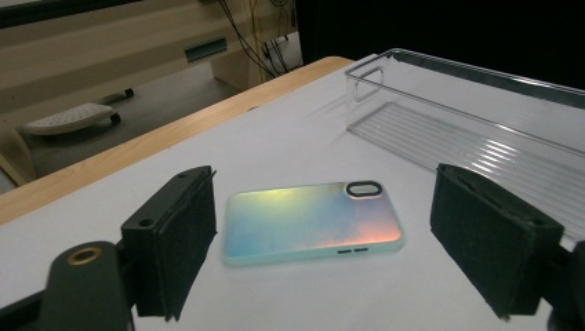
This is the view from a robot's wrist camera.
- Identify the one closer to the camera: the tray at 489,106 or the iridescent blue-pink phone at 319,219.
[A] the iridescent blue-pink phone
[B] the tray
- [A] the iridescent blue-pink phone
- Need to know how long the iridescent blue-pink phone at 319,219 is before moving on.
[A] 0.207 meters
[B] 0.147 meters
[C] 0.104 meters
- [B] 0.147 meters
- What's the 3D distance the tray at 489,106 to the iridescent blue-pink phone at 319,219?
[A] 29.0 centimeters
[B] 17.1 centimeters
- [A] 29.0 centimeters
